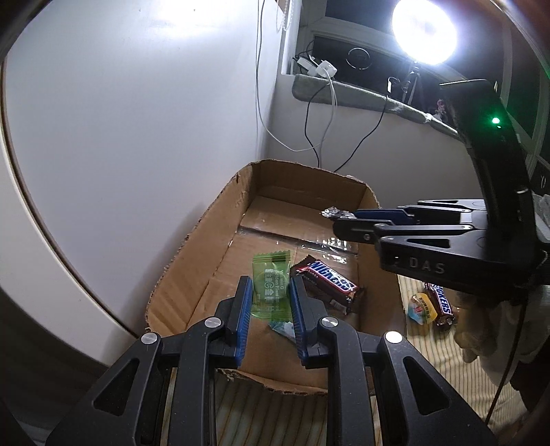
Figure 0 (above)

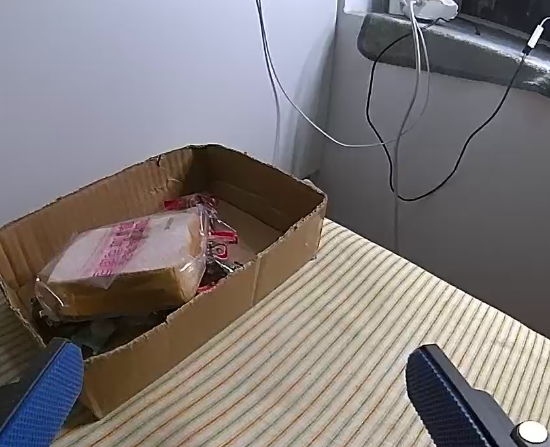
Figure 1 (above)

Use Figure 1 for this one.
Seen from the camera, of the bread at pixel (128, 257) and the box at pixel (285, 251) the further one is the box.
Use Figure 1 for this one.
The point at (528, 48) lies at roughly 48.3 centimetres from the camera.
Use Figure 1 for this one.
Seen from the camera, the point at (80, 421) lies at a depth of 21.8 centimetres.
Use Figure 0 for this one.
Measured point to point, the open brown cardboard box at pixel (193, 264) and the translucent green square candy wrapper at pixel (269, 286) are 7.8 centimetres apart.
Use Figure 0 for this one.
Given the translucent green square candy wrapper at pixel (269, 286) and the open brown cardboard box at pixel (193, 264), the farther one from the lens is the open brown cardboard box.
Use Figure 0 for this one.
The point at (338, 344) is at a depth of 6.5 centimetres.
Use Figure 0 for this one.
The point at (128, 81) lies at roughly 9.0 centimetres from the camera.
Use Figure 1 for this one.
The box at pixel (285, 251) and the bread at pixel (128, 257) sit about 12.3 centimetres from each other.
